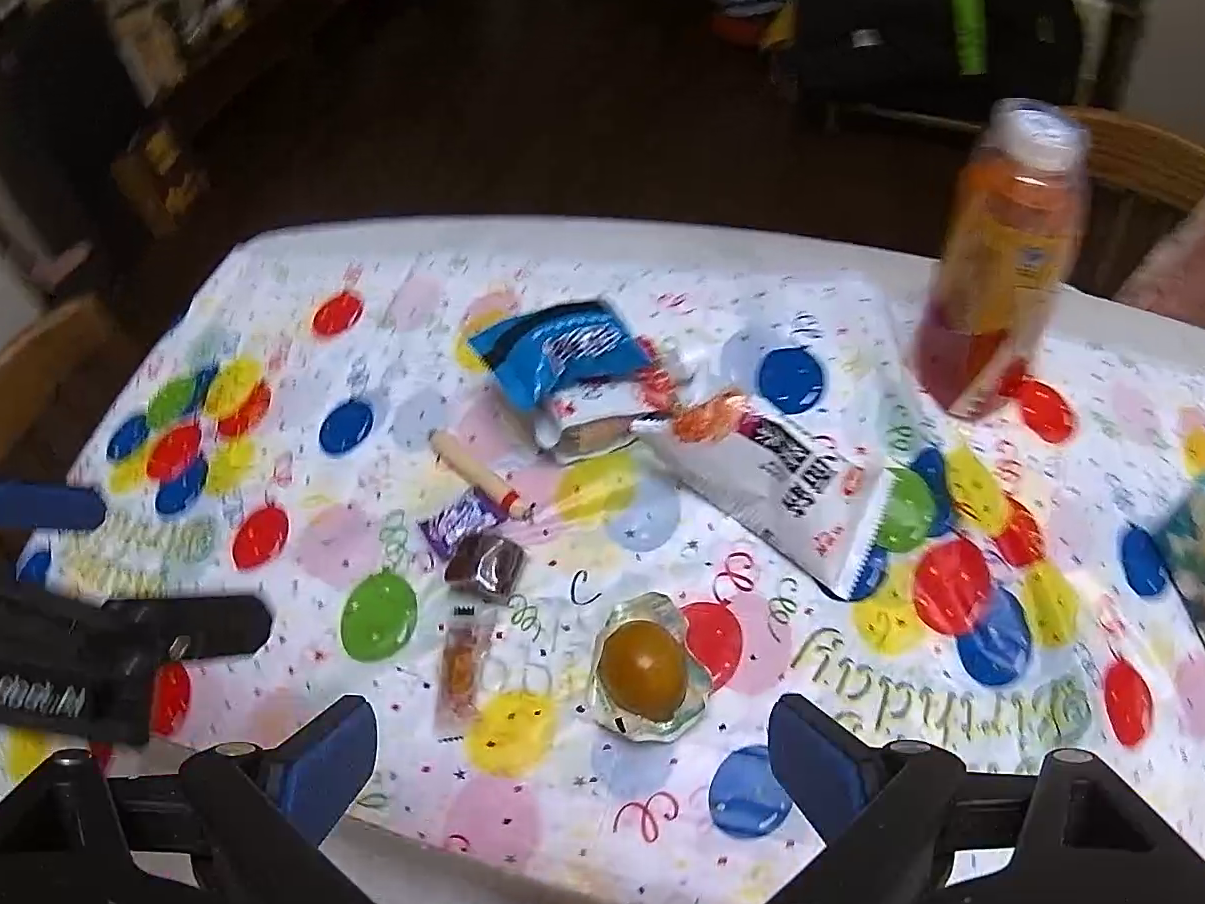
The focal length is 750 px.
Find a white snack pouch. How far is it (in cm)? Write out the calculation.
Position in the image: (811, 500)
Endpoints: (693, 408), (871, 538)
Size in the image = √((871 - 693)² + (538 - 408)²) = 220 px
True size ≈ 11.1 cm
Distance = focal length × true size / size in the image = 750 × 11.1 / 220 = 37.8 cm
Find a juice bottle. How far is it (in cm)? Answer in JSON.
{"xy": [1017, 225], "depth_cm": 28.2}
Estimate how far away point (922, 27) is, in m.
1.253
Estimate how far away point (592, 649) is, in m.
0.364
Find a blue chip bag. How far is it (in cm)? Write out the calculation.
Position in the image: (556, 347)
Endpoints: (493, 373), (625, 327)
Size in the image = √((625 - 493)² + (373 - 327)²) = 140 px
True size ≈ 7.4 cm
Distance = focal length × true size / size in the image = 750 × 7.4 / 140 = 39.6 cm
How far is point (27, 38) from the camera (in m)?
1.307
